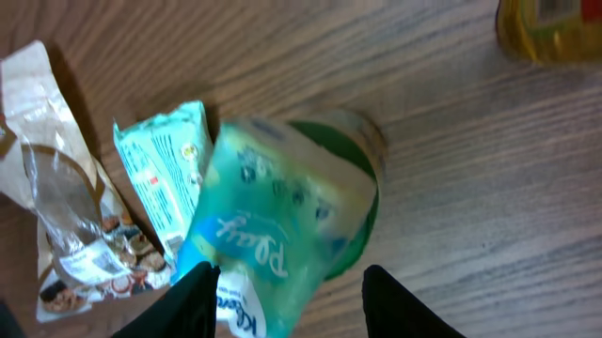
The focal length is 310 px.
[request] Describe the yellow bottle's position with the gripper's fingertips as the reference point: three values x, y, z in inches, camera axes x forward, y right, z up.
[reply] (0.3, 3.4, 3.2)
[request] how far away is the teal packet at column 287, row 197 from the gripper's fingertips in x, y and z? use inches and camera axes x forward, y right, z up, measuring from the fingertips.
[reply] (-0.3, -0.1, 1.0)
